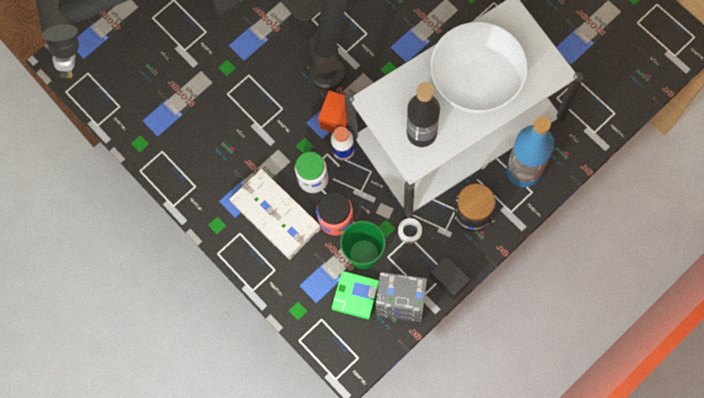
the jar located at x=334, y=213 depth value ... 7.3ft.
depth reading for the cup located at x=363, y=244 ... 7.6ft.
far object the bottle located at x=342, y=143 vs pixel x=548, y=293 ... Pixel x=548, y=293.
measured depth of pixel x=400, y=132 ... 7.0ft.
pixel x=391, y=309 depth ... 7.1ft.
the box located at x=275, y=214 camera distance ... 7.5ft.
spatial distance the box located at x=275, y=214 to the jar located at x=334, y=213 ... 0.5ft.
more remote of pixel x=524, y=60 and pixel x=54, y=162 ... Pixel x=54, y=162.
